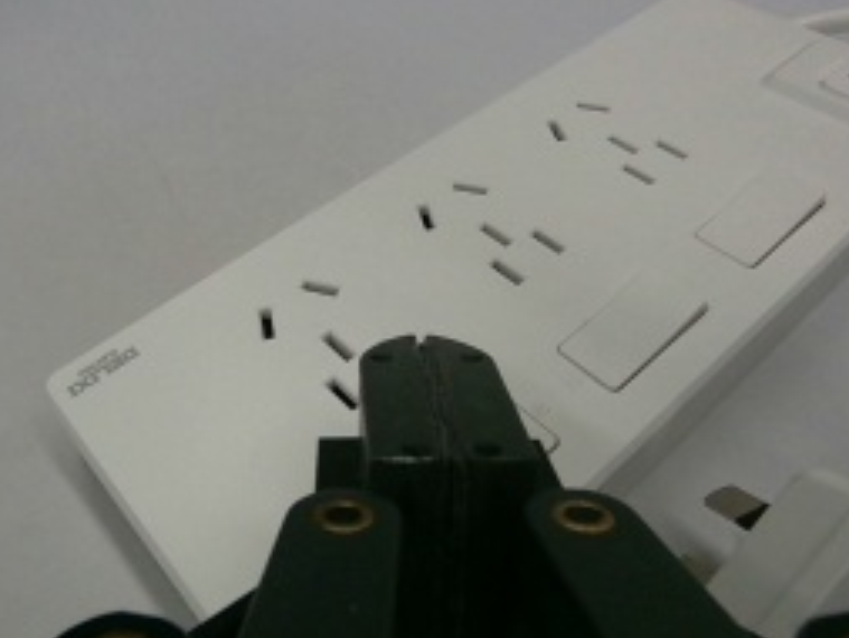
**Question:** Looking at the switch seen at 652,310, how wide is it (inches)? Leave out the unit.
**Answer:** 0.5

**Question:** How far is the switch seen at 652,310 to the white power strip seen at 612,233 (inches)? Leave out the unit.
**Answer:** 0.9

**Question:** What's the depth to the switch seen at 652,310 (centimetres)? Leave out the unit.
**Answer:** 13.9

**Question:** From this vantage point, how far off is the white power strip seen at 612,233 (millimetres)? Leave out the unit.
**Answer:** 153

